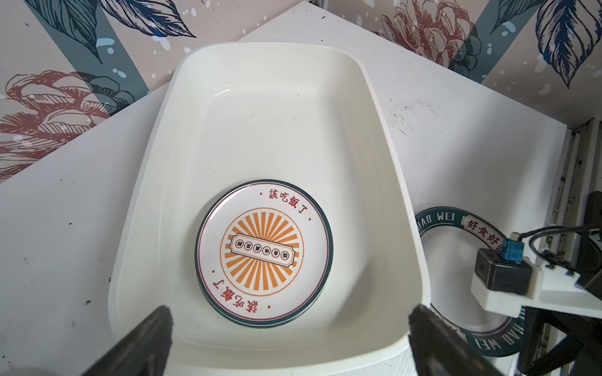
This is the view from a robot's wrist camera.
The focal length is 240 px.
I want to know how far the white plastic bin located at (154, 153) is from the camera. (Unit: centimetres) Somewhere near 30.8 centimetres.
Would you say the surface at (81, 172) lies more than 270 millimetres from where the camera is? Yep
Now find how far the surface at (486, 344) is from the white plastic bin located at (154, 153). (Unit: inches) They're about 18.4 inches apart.
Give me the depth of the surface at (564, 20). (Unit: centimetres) I'd say 47.4 centimetres.
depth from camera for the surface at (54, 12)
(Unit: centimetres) Roughly 32.2 centimetres from the viewpoint.
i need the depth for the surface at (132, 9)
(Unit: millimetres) 394 millimetres or so.
